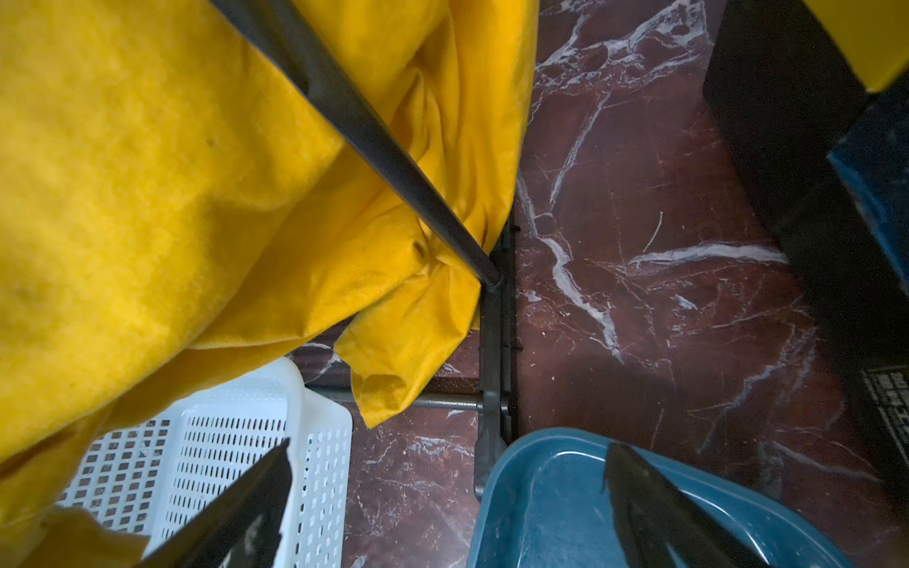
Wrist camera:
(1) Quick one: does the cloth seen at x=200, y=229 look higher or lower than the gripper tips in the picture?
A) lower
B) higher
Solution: B) higher
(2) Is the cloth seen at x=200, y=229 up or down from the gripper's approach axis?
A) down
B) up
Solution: B) up
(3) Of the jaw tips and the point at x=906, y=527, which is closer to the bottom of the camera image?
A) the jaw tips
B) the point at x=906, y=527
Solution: B) the point at x=906, y=527
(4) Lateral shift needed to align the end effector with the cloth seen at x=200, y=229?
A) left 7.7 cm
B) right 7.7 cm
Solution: A) left 7.7 cm
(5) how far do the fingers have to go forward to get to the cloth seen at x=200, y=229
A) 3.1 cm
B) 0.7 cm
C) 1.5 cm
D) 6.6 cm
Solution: A) 3.1 cm
